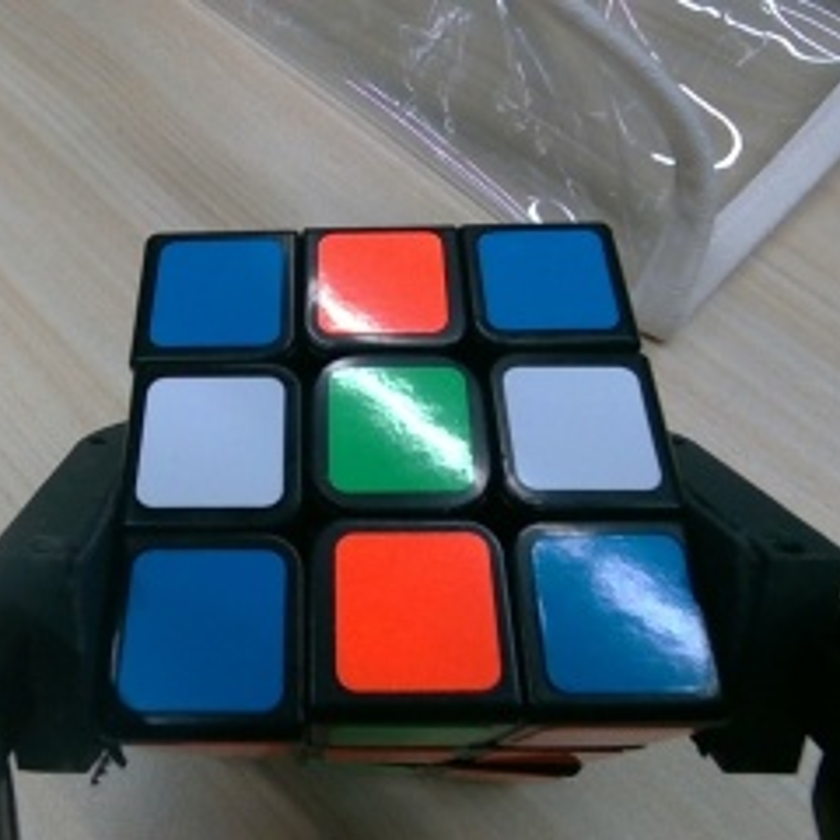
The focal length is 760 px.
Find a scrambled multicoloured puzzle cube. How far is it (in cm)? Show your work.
Location: (404, 561)
Edge pixels: (127, 498), (677, 498)
Size in the image = 677 − 127 = 550 px
Actual size ≈ 4.9 cm
Distance = focal length × actual size ÷ size in the image = 760 × 4.9 ÷ 550 = 6.8 cm
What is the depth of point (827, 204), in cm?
16.6
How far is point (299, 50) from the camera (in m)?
0.187
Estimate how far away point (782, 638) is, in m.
0.064
